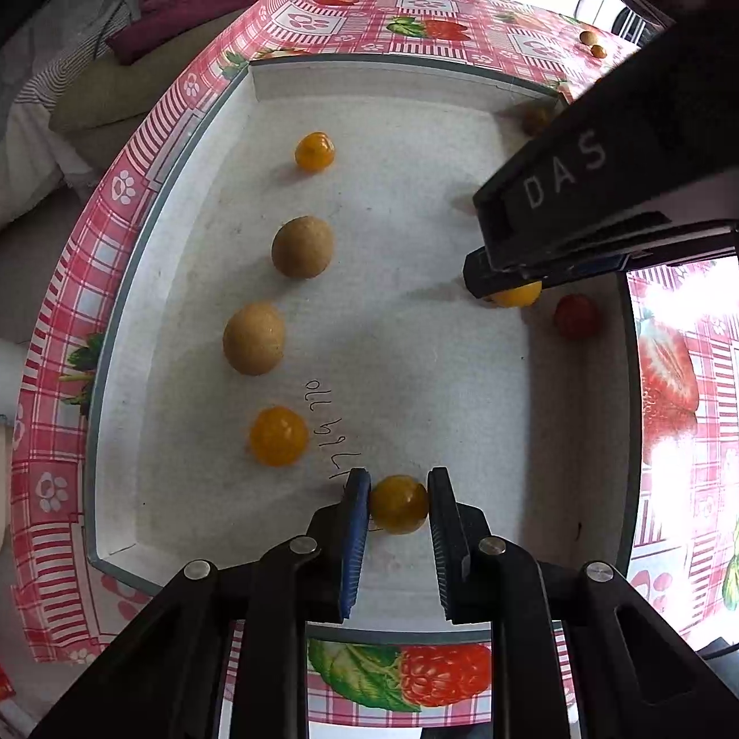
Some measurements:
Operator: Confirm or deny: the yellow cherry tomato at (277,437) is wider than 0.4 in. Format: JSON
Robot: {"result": true}
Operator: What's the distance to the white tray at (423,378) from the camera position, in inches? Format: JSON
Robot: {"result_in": 5.5}
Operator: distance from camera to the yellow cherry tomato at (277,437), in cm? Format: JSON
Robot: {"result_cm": 11.4}
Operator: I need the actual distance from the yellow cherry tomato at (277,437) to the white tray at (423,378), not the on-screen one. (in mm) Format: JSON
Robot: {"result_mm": 60}
